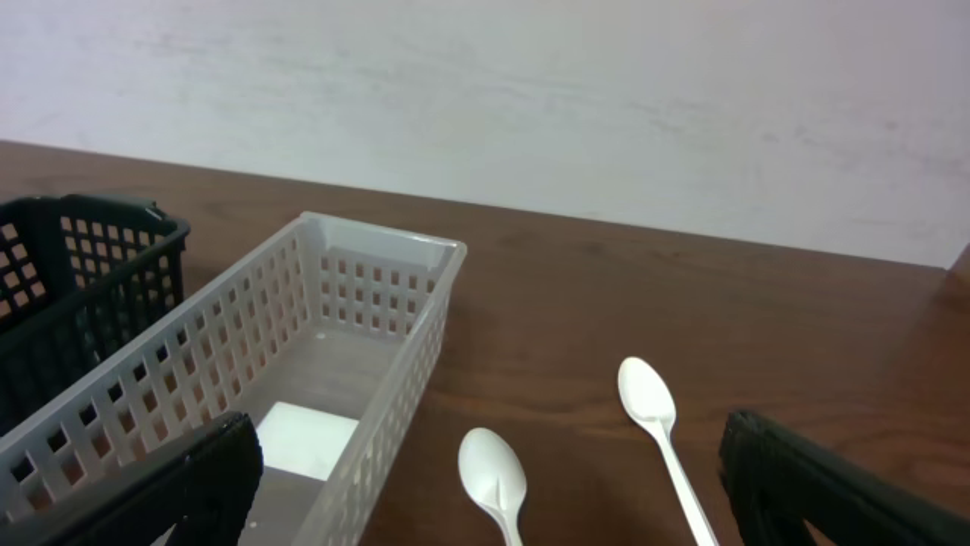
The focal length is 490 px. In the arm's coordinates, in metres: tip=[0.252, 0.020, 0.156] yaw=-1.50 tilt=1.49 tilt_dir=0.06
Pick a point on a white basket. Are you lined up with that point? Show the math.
White basket: at (288, 378)
Spot straight below the gripper: below the image
Offset right in the image ≈ -0.118 m
Offset up in the image ≈ 0.188 m
Image right, in the arm's axes = (cos(yaw), sin(yaw)) = (cos(-1.50), sin(-1.50)) = (0.071, -0.997)
Image up, in the arm's axes = (-sin(yaw), cos(yaw)) = (0.997, 0.071)
Move = offset right · image right + offset up · image up = -0.118 · (0.071, -0.997) + 0.188 · (0.997, 0.071) = (0.179, 0.131) m
Goal = tip + move = (0.252, 0.020) + (0.179, 0.131) = (0.431, 0.151) m
Distance to move = √(0.179² + 0.131²) = 0.222 m
Lined up (within 0.02 m)? 0.222 ≥ 0.02, so no
